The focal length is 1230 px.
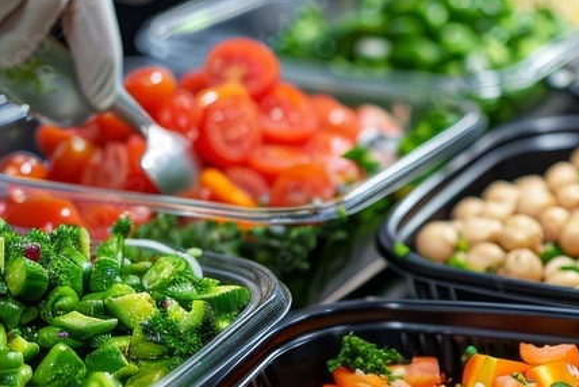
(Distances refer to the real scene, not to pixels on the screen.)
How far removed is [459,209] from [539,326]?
1.63ft

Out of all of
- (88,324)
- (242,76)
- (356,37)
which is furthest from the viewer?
(356,37)

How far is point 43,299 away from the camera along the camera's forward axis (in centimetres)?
155

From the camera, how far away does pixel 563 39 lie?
2784 millimetres

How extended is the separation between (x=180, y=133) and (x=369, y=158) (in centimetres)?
33

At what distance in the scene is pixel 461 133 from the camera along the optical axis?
7.32ft

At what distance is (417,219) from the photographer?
2.00 m

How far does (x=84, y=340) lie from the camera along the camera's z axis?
1505 mm

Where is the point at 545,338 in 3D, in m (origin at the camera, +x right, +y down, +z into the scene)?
(0.33, 0.19, 1.57)

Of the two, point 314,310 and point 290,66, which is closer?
point 314,310

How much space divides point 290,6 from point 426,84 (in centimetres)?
79

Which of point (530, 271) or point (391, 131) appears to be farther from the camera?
point (391, 131)

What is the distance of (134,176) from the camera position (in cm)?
208

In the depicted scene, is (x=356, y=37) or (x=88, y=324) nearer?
(x=88, y=324)

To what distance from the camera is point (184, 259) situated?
5.59 feet

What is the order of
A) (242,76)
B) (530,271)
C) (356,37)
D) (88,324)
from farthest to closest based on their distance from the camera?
(356,37), (242,76), (530,271), (88,324)

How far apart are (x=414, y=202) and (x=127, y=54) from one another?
1968 mm

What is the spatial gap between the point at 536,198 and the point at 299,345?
2.01 feet

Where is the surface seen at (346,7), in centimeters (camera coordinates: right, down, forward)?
(15, -48, 320)

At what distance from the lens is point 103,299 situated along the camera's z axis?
1551mm

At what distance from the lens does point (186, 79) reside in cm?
235

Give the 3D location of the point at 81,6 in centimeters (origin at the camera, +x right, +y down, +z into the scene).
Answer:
(-32, -29, 196)

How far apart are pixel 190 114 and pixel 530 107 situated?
822 millimetres
